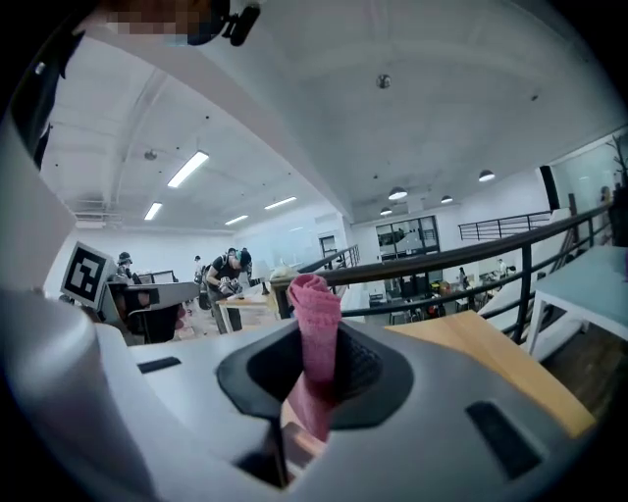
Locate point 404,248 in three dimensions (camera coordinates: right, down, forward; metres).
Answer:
(3.688, 0.117, 5.820)

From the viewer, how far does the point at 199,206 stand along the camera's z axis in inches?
178.06

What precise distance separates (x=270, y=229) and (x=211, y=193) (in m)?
2.587

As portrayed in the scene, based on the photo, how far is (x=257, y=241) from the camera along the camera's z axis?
5915 mm

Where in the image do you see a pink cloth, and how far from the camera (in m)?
[317, 315], 0.087 m

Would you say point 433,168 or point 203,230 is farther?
point 203,230

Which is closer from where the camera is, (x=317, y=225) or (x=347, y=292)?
(x=347, y=292)

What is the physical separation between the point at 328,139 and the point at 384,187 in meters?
3.418

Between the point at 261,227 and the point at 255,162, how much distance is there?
3069 mm

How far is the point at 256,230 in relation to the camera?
6.018 meters

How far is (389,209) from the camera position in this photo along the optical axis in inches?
230.63

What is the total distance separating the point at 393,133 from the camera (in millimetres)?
2634

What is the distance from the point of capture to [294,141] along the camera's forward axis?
124.8cm

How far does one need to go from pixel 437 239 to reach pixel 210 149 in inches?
322.25

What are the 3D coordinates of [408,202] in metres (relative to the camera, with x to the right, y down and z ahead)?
(3.803, -1.842, 5.563)

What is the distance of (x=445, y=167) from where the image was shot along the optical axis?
3747mm

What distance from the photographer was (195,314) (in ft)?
9.594

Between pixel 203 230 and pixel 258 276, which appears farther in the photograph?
pixel 203 230
